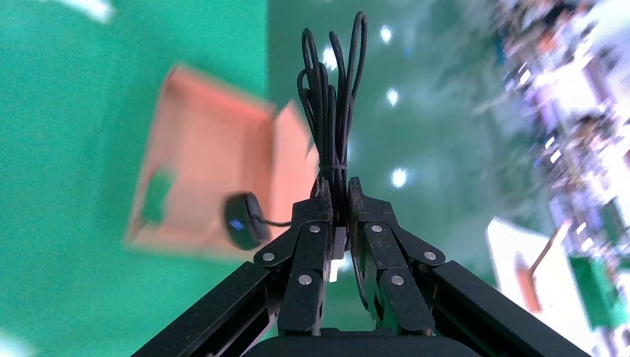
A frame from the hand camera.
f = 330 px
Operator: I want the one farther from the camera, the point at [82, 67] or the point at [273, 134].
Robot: Probably the point at [273, 134].
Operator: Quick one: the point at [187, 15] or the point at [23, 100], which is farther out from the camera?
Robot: The point at [187, 15], by depth.
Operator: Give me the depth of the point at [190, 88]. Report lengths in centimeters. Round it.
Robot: I'd say 49 centimeters.
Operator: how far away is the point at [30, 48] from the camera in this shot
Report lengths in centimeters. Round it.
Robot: That's 38 centimeters.
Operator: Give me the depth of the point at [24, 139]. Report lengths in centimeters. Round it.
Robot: About 35 centimeters from the camera.
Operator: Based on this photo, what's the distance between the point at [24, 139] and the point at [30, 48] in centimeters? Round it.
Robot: Straight line: 12 centimeters.
